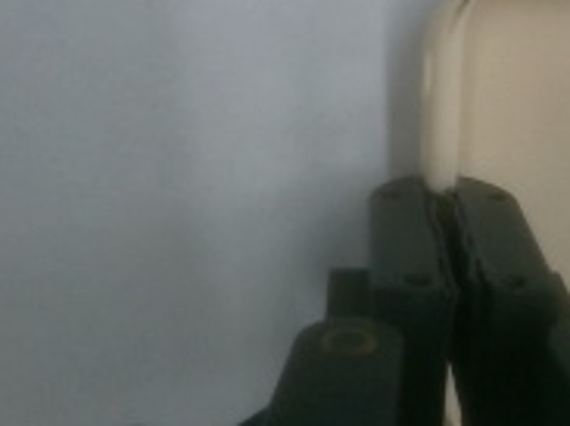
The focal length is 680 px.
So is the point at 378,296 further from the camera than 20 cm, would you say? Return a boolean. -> false
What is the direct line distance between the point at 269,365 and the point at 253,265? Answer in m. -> roughly 0.017 m
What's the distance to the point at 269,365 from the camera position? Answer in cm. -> roughly 11.6 cm
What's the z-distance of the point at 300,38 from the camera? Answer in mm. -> roughly 108 mm
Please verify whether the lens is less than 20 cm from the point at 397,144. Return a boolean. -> true
